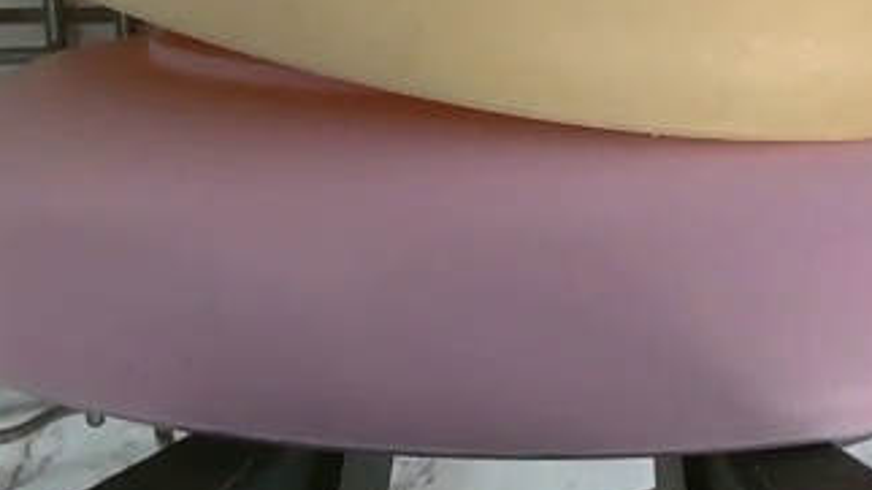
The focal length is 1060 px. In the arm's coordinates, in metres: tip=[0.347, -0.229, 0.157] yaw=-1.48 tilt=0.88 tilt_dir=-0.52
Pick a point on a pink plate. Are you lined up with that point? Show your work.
Pink plate: pixel (155, 231)
Spot straight below the gripper: (219, 208)
Gap right in the image ~ -0.052 m
Gap up in the image ~ 0.027 m (as if seen from straight overhead; perspective puts the point's pixel below the landing spot)
Image right, in the arm's axes = (cos(yaw), sin(yaw)) = (cos(-1.48), sin(-1.48)) = (0.091, -0.996)
Image up, in the arm's axes = (-sin(yaw), cos(yaw)) = (0.996, 0.091)
Move = gap right * image right + gap up * image up = -0.052 * (0.091, -0.996) + 0.027 * (0.996, 0.091) = (0.022, 0.054) m
Target = tip + move = (0.347, -0.229) + (0.022, 0.054) = (0.369, -0.175) m
Distance to move = sqrt(0.022**2 + 0.054**2) = 0.058 m
Lined up (within 0.02 m)? 0.058 >= 0.02, so no
